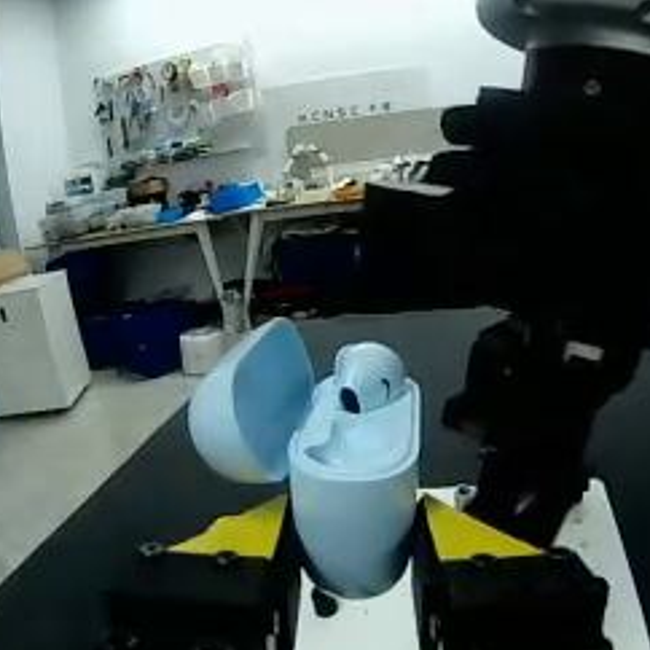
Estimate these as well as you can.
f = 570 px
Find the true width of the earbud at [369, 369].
approximately 1.4 centimeters

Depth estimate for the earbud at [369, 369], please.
approximately 11.3 centimeters

